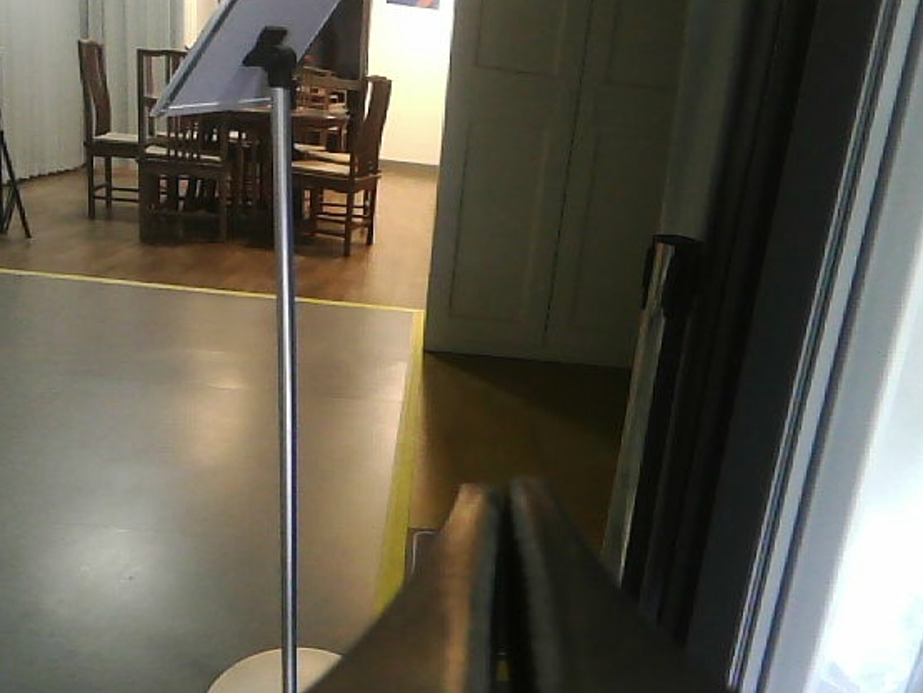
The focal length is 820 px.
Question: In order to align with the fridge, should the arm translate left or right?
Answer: I'd say right.

